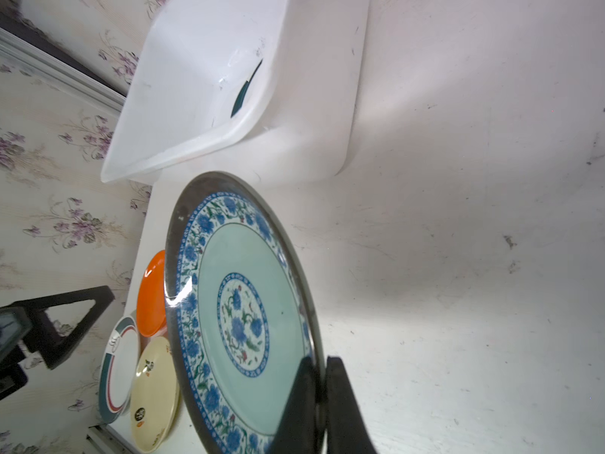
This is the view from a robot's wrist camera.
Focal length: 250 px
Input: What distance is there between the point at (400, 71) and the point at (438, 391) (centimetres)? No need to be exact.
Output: 30 centimetres
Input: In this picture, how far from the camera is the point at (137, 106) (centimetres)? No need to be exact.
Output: 48 centimetres
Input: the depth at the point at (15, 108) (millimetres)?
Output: 591 millimetres
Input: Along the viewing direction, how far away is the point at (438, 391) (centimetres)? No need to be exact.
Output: 19 centimetres
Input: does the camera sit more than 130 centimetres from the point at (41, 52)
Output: no
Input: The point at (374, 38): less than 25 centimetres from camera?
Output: no
